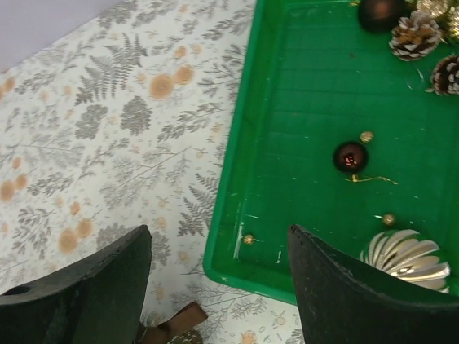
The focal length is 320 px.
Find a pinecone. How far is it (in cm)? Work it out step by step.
Pixel: (417, 34)
Edges: (399, 21), (428, 53)
Size in pixels = sqrt((428 - 399)^2 + (53 - 21)^2) = 43 px
Physical size: about 4.4 cm
Distance = focal length * physical size / size in pixels = 320 * 4.4 / 43 = 32.7 cm
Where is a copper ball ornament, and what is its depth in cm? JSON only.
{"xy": [379, 11], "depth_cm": 33.6}
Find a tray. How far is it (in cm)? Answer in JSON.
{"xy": [324, 81], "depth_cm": 38.5}
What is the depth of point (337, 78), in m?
0.379
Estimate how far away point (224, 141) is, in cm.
43.0
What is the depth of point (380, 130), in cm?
35.5
